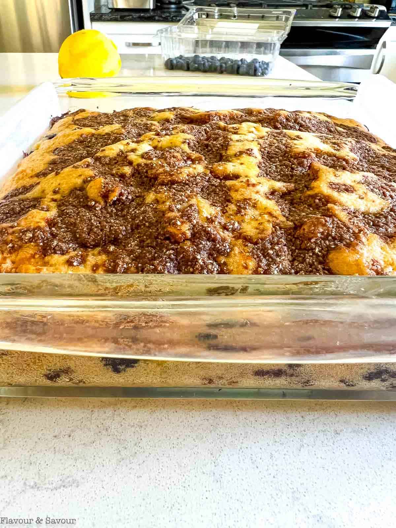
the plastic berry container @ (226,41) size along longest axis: 18cm
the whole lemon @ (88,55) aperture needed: 7cm
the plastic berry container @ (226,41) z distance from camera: 84cm
